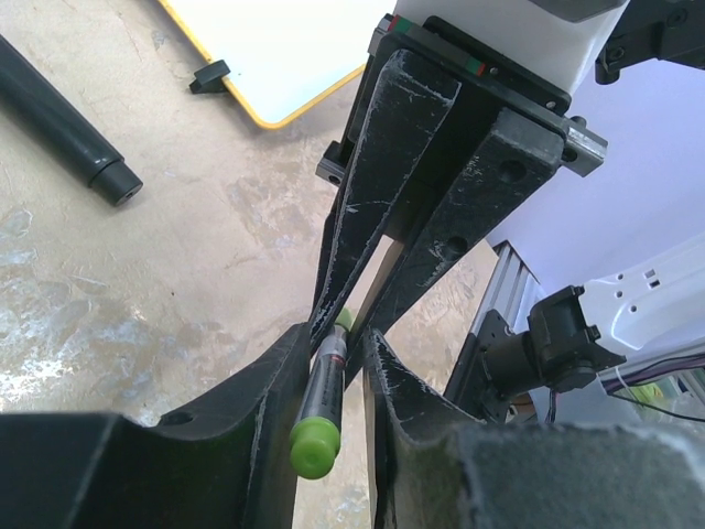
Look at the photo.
Q: Towing the green marker cap at <314, 438> and the dark cylinder at <28, 94> away from the lens together, is the green marker cap at <314, 438> the trailing one?
A: yes
Q: Which of the dark cylinder at <28, 94> or the green marker cap at <314, 438> could the wrist camera touch with a longer straight move?
A: the dark cylinder
Q: If the camera panned left, would the dark cylinder at <28, 94>'s distance from the centre of the view grow?
A: no
Q: Trimming the picture strip by strip from its bottom, does the dark cylinder at <28, 94> survive longer than the green marker cap at <314, 438>?
A: yes
Q: To avoid crossing, the arm entering from the image's right edge should take which object, the dark cylinder at <28, 94> or the green marker cap at <314, 438>?
A: the green marker cap
